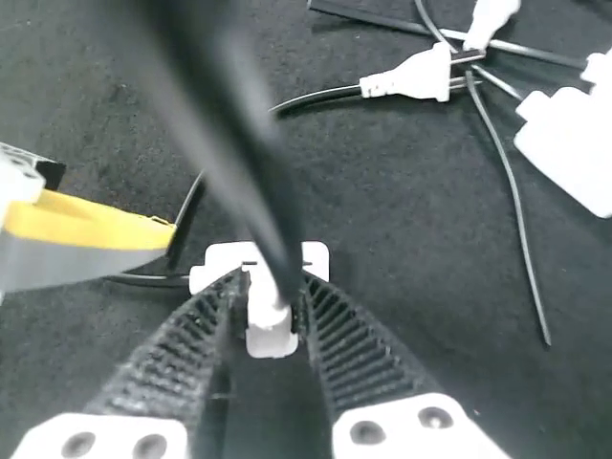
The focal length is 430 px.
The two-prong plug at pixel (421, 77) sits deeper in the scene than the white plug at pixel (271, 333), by 7 cm.
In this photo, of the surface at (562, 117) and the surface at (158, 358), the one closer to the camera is the surface at (158, 358).
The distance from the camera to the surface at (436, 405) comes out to 8 cm.
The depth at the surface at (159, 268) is 20 cm.
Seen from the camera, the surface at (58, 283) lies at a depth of 13 cm.
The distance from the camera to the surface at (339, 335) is 10 cm.
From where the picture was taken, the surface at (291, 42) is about 22 cm away.
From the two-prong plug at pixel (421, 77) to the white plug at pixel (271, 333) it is 13 cm.
